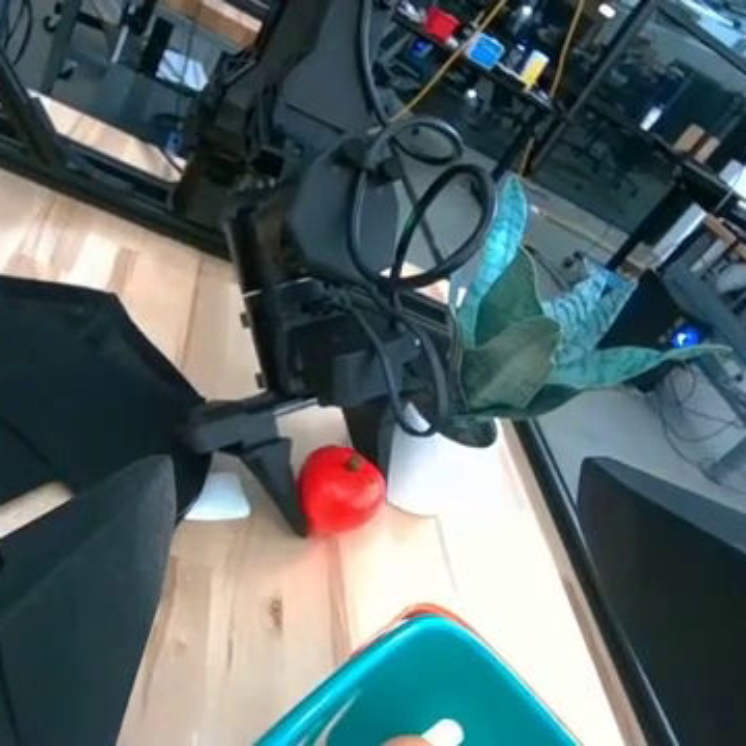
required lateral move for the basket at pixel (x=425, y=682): right
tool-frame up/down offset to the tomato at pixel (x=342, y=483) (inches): 6 down
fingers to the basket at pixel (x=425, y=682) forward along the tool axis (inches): 6
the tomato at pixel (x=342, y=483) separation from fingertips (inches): 12
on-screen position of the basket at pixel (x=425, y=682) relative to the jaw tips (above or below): below
